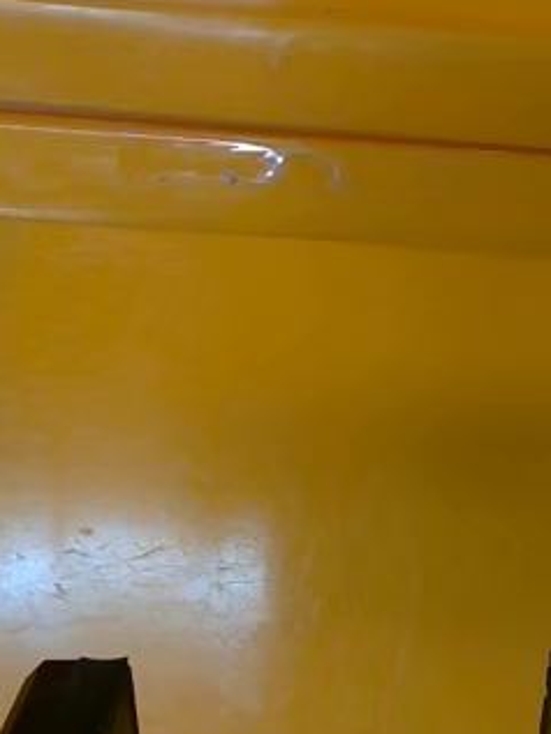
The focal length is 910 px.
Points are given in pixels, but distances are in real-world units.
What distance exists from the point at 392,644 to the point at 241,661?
0.04 meters

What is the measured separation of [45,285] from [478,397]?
0.10 metres

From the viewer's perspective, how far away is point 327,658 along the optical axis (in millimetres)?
245

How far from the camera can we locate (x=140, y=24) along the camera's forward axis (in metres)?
0.12

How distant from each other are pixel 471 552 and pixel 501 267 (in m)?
0.07

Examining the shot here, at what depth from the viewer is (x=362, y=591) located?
0.23 m

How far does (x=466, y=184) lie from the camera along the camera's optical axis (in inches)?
4.93

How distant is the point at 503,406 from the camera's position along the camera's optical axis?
8.28 inches

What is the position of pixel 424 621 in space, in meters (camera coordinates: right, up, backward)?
(0.038, -0.064, -0.238)

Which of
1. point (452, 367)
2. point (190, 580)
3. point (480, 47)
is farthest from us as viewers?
point (190, 580)

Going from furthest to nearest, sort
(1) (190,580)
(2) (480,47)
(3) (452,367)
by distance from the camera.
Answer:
1. (1) (190,580)
2. (3) (452,367)
3. (2) (480,47)

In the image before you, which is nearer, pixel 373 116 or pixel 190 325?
pixel 373 116

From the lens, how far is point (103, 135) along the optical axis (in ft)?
0.41

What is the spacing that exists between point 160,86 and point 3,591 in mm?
161

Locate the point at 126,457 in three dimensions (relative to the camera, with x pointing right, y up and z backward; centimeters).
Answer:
(-3.5, -2.1, -22.3)

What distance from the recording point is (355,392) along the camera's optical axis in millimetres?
211

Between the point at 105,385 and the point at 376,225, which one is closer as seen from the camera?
the point at 376,225

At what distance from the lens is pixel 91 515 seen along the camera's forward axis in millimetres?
231

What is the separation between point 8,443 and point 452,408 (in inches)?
4.13

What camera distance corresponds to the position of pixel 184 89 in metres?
0.12

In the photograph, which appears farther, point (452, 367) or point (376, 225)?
point (452, 367)

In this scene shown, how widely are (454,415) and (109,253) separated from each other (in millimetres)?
87

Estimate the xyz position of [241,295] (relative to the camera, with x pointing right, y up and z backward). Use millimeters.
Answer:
(-7, 16, -203)
